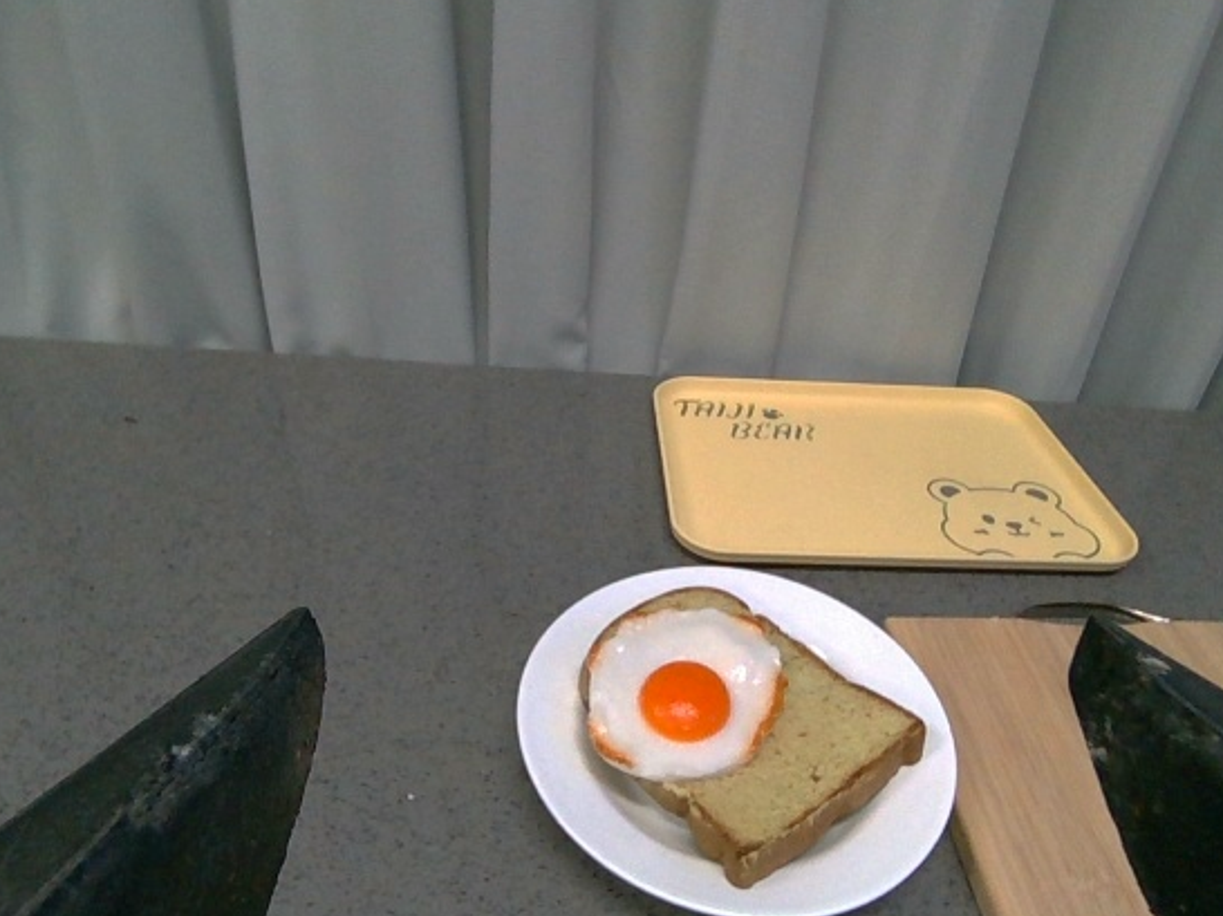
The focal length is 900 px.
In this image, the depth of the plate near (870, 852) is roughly thirty-six centimetres.
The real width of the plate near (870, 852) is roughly nineteen centimetres.
